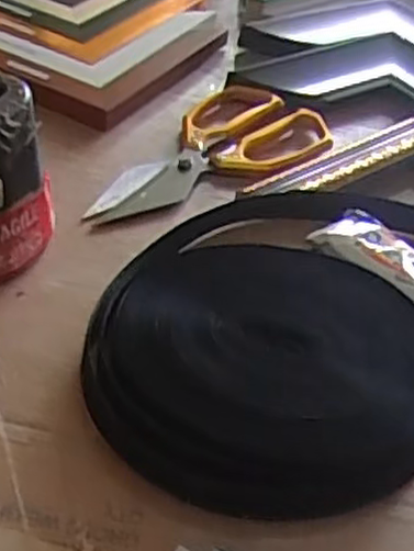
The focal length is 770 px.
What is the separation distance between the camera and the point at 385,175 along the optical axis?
59.9cm

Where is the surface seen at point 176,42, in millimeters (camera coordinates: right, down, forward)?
(-28, -211, 704)

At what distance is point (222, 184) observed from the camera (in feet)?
1.913

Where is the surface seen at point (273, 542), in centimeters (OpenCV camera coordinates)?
(3.2, 12.9, 36.7)

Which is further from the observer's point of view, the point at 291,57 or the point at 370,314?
the point at 291,57

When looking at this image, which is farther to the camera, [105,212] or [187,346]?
[105,212]

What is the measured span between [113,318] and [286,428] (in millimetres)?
113

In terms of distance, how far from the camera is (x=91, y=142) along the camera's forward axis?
1.989 ft

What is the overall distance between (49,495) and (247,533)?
98 mm

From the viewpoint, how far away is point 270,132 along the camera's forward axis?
0.629 m

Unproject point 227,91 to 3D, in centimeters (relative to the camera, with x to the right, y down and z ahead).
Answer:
(1.7, -15.6, 66.1)

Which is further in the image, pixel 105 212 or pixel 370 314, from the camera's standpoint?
pixel 105 212

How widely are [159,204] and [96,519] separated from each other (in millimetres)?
258

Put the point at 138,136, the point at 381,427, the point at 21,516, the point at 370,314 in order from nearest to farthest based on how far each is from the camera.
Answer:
1. the point at 21,516
2. the point at 381,427
3. the point at 370,314
4. the point at 138,136

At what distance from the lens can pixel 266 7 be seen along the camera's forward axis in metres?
0.788

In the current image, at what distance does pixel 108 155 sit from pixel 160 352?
0.236 meters

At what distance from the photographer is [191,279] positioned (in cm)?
46.4

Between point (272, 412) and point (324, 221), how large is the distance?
7.74 inches

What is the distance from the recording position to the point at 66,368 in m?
0.431

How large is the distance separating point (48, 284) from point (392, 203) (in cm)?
25.3

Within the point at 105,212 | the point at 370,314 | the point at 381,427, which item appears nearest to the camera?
the point at 381,427

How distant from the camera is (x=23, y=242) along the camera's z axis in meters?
0.471

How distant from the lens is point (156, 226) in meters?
0.535
